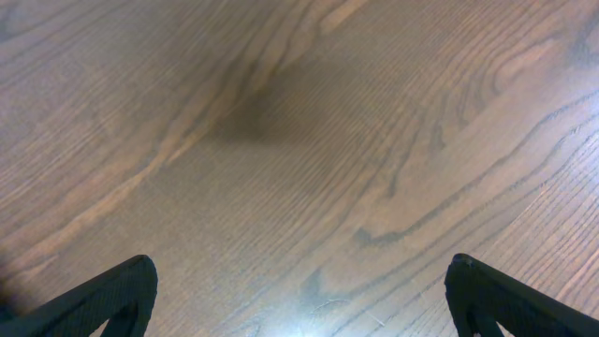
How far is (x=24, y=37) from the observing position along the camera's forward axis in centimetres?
35.6

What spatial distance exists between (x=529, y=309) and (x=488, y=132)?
306 mm

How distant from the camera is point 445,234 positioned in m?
0.30

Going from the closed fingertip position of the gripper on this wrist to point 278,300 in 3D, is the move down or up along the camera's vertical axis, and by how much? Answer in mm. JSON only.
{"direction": "down", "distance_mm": 92}

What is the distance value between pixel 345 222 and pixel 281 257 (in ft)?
0.24

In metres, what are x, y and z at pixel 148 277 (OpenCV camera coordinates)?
(-0.046, 0.034, 0.093)

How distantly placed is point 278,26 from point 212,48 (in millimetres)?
80

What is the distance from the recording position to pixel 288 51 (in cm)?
34.5

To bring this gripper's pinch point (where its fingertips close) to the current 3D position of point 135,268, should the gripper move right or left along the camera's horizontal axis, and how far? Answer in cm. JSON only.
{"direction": "left", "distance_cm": 4.6}

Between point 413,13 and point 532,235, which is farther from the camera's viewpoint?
point 413,13

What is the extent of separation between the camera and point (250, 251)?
29.9 centimetres

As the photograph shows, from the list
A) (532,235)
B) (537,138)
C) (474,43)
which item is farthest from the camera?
(474,43)

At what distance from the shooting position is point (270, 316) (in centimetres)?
28.6

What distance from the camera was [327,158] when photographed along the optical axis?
1.041 ft

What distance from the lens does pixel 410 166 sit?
12.35 inches

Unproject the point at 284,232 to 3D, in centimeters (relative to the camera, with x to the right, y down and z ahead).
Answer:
(-1.2, 6.5, 30.2)

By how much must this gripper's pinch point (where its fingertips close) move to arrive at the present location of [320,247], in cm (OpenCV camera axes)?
(2.4, 4.4, 20.4)

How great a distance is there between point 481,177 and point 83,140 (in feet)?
1.39

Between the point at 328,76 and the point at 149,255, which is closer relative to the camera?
the point at 149,255

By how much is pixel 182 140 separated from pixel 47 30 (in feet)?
0.73

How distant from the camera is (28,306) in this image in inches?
11.48

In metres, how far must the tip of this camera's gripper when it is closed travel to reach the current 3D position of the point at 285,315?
0.22

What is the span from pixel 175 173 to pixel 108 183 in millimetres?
72

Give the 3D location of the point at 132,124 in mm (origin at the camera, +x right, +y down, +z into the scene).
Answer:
(-179, -47, 330)

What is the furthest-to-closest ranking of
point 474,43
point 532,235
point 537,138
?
point 474,43 → point 537,138 → point 532,235

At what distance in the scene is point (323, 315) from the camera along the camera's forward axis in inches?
11.23

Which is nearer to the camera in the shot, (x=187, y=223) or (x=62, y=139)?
(x=187, y=223)
